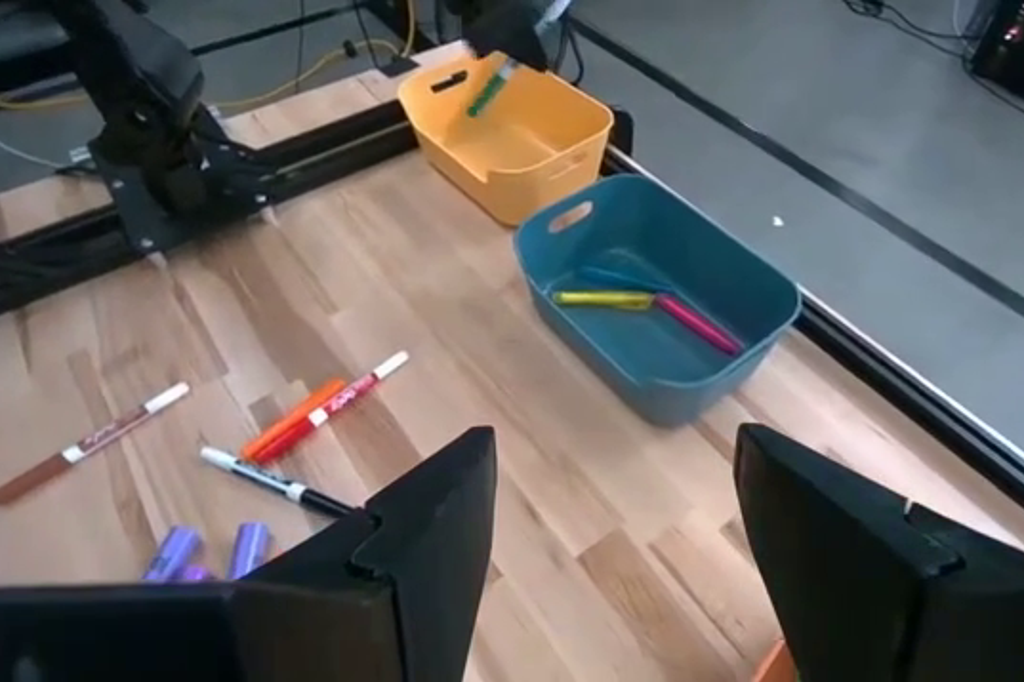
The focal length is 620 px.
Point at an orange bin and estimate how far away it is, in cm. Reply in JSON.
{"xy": [525, 174], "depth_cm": 54.7}
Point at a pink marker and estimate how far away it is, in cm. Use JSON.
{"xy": [702, 326], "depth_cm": 52.0}
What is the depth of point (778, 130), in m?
2.326
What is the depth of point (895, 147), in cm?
226.1
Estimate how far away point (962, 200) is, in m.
2.082
